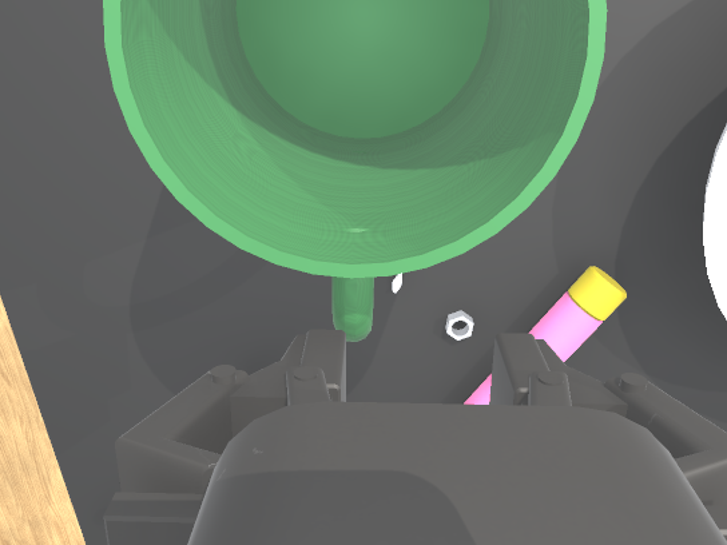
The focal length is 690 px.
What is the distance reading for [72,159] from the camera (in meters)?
0.248

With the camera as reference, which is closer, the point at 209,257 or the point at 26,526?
the point at 209,257

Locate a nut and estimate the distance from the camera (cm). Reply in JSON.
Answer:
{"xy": [461, 331], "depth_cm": 27.2}

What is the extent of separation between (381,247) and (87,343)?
0.180m

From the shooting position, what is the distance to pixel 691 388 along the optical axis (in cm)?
28.4

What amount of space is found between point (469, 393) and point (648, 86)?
5.37 inches

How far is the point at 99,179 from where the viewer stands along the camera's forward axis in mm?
251

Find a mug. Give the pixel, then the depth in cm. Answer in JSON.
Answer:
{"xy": [354, 90], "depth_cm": 23.2}

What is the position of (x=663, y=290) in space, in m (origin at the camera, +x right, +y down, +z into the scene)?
(0.116, 0.007, 0.266)

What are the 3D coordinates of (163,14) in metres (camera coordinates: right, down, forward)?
(-0.042, -0.055, 0.144)

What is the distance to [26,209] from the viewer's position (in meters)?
0.256

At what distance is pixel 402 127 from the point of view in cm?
23.7

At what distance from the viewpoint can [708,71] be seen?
0.762 feet

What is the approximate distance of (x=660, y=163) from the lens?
0.246m

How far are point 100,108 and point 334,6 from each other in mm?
90

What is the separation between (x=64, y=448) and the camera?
300 millimetres

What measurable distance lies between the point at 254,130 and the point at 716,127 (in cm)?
16.2
